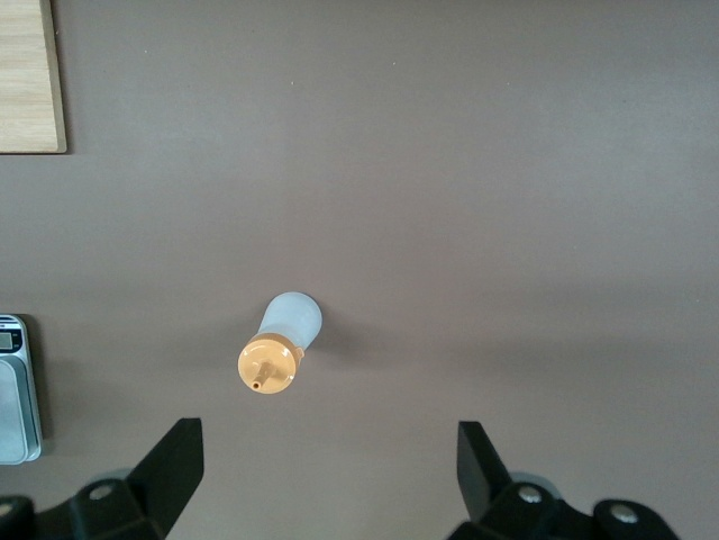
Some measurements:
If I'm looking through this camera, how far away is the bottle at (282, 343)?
roughly 39.3 centimeters
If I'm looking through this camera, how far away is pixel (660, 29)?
roughly 47.1 centimeters
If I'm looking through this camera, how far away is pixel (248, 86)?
roughly 50.1 centimeters
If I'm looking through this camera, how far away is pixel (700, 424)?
roughly 54.9 centimeters
